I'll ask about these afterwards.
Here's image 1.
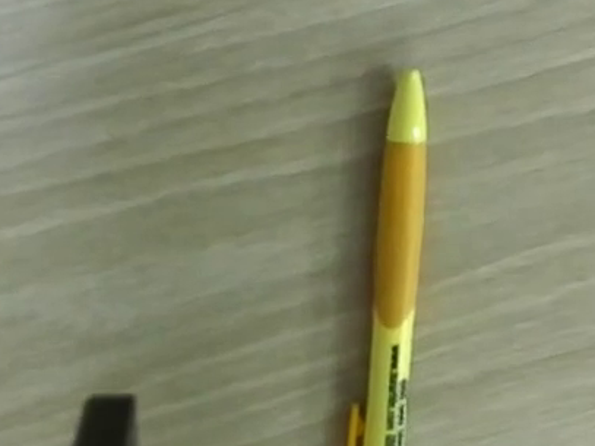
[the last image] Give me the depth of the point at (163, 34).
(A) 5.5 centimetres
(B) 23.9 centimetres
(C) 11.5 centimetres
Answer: B
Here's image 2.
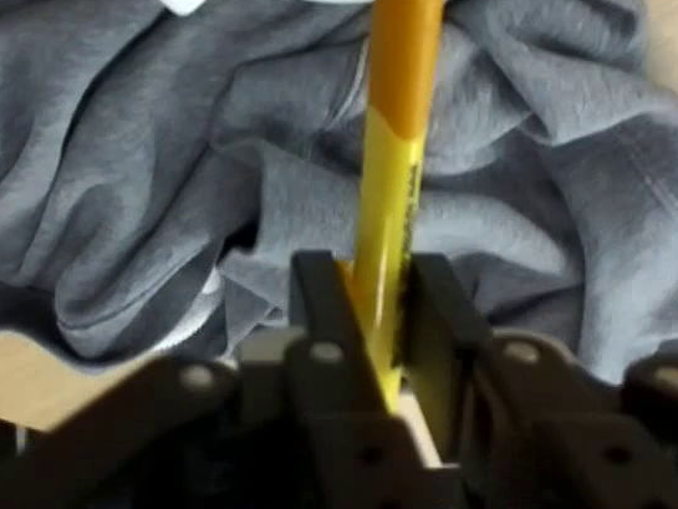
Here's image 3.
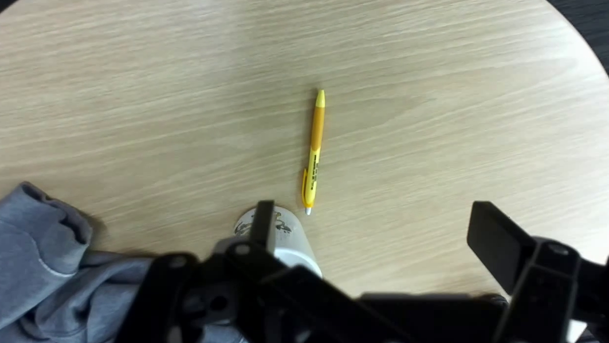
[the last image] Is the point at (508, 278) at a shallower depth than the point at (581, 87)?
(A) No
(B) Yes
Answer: B
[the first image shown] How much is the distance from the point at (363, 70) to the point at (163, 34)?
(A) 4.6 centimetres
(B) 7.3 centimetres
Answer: A
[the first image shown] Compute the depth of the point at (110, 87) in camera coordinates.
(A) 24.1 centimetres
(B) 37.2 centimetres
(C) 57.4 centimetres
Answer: A
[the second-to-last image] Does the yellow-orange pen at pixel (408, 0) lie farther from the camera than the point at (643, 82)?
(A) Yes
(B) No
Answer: B
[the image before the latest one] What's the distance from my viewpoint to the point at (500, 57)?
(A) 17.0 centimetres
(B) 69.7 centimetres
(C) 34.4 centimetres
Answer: C
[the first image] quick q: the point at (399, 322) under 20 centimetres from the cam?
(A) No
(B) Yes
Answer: A
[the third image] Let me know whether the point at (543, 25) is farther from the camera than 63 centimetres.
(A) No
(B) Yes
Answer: A
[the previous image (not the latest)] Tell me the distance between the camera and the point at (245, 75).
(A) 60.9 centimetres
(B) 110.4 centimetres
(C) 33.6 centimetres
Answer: C
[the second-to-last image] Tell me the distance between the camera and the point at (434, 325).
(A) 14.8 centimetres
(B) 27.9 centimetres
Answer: A
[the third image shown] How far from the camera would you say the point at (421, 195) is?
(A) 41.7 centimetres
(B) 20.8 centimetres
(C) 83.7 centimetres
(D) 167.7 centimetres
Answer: A
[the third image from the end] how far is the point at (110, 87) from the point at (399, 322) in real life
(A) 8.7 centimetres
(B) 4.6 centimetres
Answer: A
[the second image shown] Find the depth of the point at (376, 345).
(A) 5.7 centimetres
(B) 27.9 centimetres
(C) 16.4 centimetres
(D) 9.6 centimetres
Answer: C
